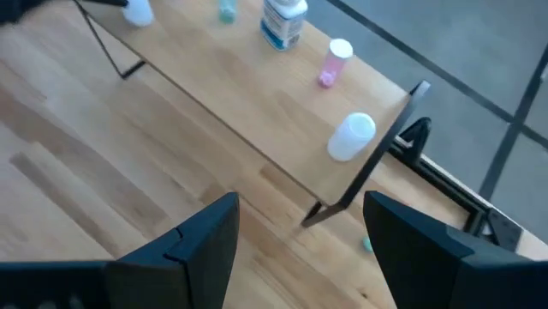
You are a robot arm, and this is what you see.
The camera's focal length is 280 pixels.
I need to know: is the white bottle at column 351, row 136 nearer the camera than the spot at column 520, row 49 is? Yes.
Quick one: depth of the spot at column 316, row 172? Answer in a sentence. The spot at column 316, row 172 appears at a camera distance of 31.2 centimeters.
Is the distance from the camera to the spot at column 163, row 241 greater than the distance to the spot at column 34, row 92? No.
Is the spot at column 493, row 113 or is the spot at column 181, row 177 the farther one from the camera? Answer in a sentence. Of the spot at column 493, row 113 and the spot at column 181, row 177, the more remote from the camera is the spot at column 493, row 113.
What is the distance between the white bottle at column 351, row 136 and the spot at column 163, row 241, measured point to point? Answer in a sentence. The white bottle at column 351, row 136 and the spot at column 163, row 241 are 22.5 centimeters apart.
